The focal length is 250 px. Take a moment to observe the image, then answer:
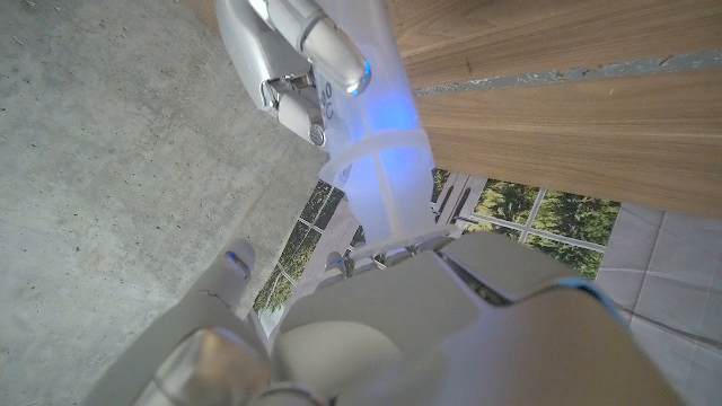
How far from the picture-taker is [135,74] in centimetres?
74.7

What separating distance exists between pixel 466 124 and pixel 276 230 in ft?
2.76

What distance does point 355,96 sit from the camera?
0.380ft

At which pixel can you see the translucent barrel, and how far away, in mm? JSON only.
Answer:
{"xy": [378, 147], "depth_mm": 113}

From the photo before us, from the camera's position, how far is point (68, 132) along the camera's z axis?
68.9 centimetres

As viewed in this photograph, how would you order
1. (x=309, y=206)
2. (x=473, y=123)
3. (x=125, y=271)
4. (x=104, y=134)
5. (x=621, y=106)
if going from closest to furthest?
(x=621, y=106)
(x=473, y=123)
(x=104, y=134)
(x=125, y=271)
(x=309, y=206)

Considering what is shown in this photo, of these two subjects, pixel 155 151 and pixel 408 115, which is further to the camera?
pixel 155 151

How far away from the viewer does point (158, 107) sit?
0.79 metres

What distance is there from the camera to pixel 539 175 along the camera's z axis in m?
0.49

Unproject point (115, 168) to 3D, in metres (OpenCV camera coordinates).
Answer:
(-0.713, -0.110, 0.751)

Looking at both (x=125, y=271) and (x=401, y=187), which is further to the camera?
(x=125, y=271)

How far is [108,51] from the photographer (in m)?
0.71

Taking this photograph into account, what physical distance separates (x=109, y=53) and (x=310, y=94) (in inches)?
35.51

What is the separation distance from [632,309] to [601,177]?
7.31 inches

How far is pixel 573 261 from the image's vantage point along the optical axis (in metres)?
0.43

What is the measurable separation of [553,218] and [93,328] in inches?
50.31

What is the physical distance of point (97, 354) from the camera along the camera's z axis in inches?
31.75

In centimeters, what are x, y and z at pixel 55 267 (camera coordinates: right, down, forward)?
(-84.9, 15.4, 71.7)
